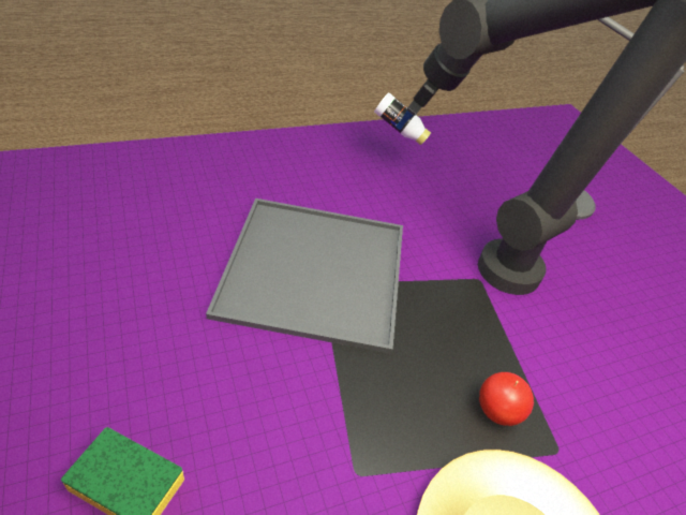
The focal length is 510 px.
<question>Looking at this photo, what's the depth of the tray at x=313, y=276, in inches? No need to be exact. Format: JSON</question>
<answer>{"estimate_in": 33}</answer>
<question>Looking at this photo, what's the depth of the sponge at x=123, y=476, in inches? No need to be exact. Format: JSON</question>
<answer>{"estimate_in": 22}</answer>
<question>Looking at this photo, what's the depth of point x=308, y=145, in inches? No need to be exact. Format: JSON</question>
<answer>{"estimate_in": 44}</answer>
<question>Looking at this photo, what's the depth of the bottle at x=397, y=114, in inches? No need to be exact. Format: JSON</question>
<answer>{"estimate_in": 38}</answer>
<question>Looking at this photo, what's the depth of point x=326, y=225, in inches? No need to be exact. Format: JSON</question>
<answer>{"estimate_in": 37}</answer>
<question>Looking at this photo, what's the depth of point x=664, y=33, in inches? No need to be exact. Format: JSON</question>
<answer>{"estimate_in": 22}</answer>
<question>The tray at x=313, y=276 and the bottle at x=397, y=114: distance, in inches? No need to be exact. Format: JSON</question>
<answer>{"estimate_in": 14}</answer>
